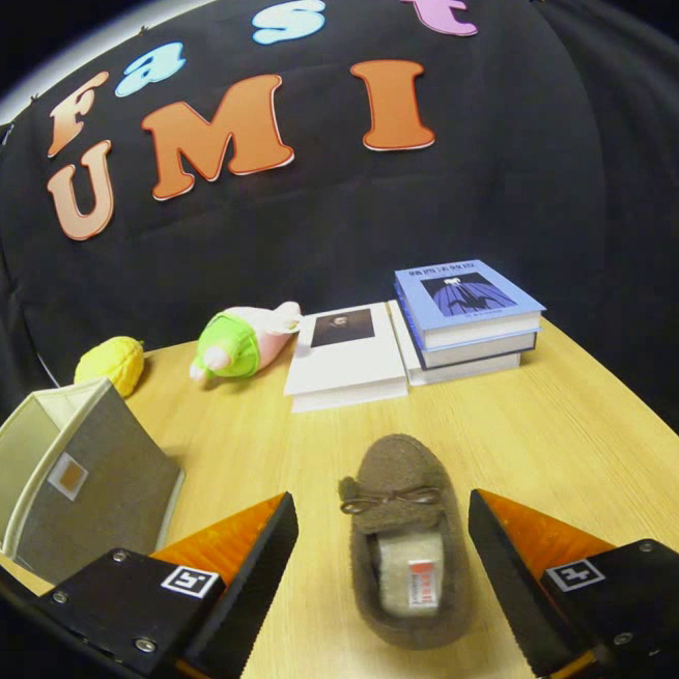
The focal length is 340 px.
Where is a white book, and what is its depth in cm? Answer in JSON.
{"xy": [346, 368], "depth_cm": 45.7}
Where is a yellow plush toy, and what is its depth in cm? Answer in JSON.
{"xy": [111, 361], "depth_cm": 50.5}
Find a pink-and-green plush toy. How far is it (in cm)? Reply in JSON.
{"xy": [245, 335], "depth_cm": 48.2}
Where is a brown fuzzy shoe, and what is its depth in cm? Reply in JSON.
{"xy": [406, 544], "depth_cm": 19.7}
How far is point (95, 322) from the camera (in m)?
0.730
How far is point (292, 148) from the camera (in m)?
0.583
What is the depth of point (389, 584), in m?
0.177
